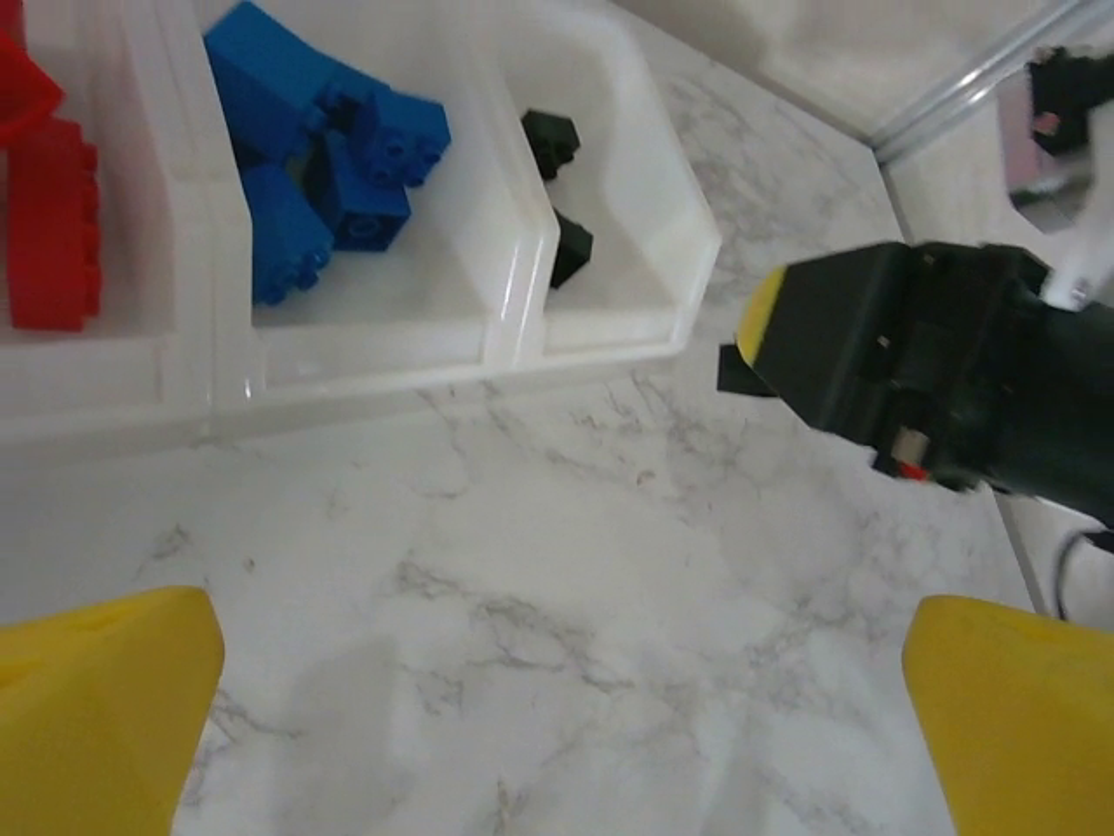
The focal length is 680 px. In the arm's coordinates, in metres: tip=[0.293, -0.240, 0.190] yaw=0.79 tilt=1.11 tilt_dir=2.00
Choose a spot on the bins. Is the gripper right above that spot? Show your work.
Bins: at (348, 357)
Spot straight below the gripper: (253, 700)
Gap right in the picture ≈ 0.000 m
Gap up in the picture ≈ 0.114 m
Picture right, in the arm's axes = (cos(yaw), sin(yaw)) = (cos(0.79), sin(0.79)) = (0.704, 0.710)
Picture up, in the arm's axes = (-sin(yaw), cos(yaw)) = (-0.710, 0.704)
Move = gap right · picture right + gap up · picture up = 0.000 · (0.704, 0.710) + 0.114 · (-0.710, 0.704) = (-0.081, 0.080) m
Target = tip + move = (0.293, -0.240) + (-0.081, 0.080) = (0.212, -0.160) m
Distance to move = √((-0.081)² + 0.080²) = 0.114 m
Lined up (within 0.02 m)? 0.114 ≥ 0.02, so no
